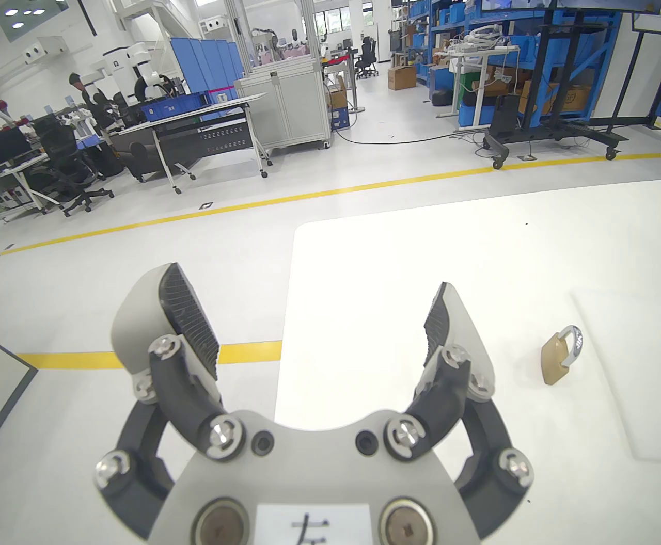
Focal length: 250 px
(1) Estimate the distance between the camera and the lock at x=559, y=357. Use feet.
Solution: Roughly 0.7 feet.
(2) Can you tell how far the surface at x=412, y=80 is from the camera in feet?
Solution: Roughly 15.8 feet.
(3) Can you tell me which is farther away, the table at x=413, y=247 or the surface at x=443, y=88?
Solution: The surface at x=443, y=88.
